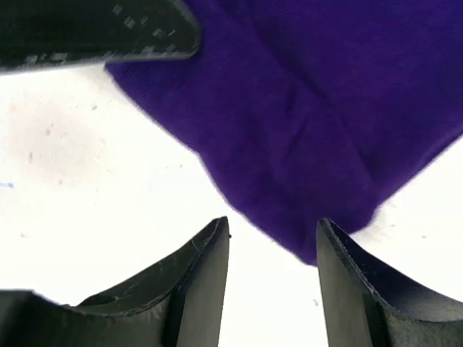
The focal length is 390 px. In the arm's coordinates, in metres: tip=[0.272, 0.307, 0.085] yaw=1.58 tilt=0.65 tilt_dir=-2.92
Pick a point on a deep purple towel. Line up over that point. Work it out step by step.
Deep purple towel: at (354, 51)
Spot straight below the gripper: (291, 188)
Error right in the image ≈ 0.030 m
Error up in the image ≈ 0.069 m
Image right, in the arm's axes = (cos(yaw), sin(yaw)) = (cos(1.58), sin(1.58)) = (-0.009, 1.000)
Image up, in the arm's axes = (-sin(yaw), cos(yaw)) = (-1.000, -0.009)
Move = error right × image right + error up × image up = 0.030 × (-0.009, 1.000) + 0.069 × (-1.000, -0.009) = (-0.069, 0.029) m
Goal = tip + move = (0.272, 0.307) + (-0.069, 0.029) = (0.203, 0.336) m
Distance to move = √((-0.069)² + 0.029²) = 0.075 m
Lined up to begin with (within 0.02 m)? 0.075 ≥ 0.02, so no
